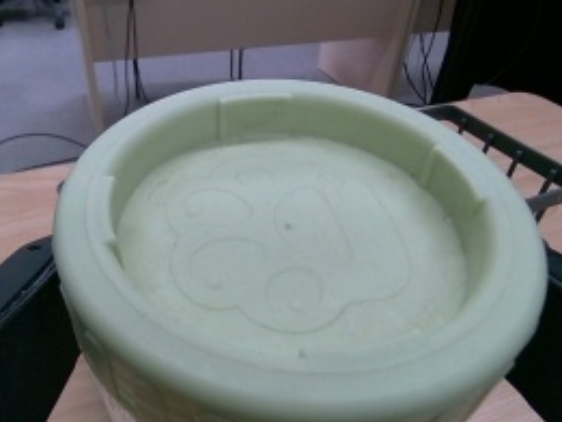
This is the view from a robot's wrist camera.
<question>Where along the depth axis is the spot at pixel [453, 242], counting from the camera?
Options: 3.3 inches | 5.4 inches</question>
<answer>3.3 inches</answer>
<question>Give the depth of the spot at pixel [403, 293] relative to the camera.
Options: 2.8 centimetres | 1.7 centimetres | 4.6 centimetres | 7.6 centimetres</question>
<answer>7.6 centimetres</answer>
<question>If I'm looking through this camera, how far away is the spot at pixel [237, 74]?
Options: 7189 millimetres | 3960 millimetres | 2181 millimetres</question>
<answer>2181 millimetres</answer>
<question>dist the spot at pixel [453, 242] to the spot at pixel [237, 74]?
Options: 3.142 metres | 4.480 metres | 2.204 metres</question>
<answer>2.204 metres</answer>
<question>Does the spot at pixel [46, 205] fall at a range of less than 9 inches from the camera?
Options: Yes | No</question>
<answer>No</answer>
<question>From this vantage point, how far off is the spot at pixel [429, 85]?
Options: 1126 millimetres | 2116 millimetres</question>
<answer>2116 millimetres</answer>
